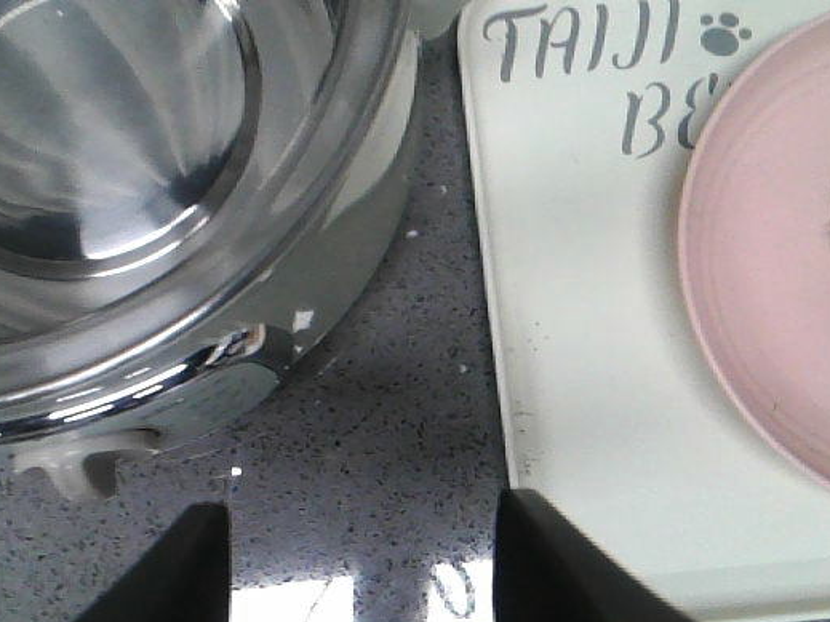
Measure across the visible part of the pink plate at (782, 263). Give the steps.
True span ≈ 16.5 cm
Edges: (782, 40), (782, 450)
Span in pixels = 450 - 40 = 410 px
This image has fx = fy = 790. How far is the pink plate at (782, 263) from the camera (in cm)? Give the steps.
Depth = focal length * true span / span in pixels = 790 * 16.5 / 410 = 31.8 cm
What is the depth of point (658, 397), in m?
0.30
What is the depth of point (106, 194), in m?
0.30
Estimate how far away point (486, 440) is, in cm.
31.0
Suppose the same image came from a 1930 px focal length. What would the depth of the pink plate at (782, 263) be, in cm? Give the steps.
Depth = focal length * true span / span in pixels = 1930 * 16.5 / 410 = 77.7 cm
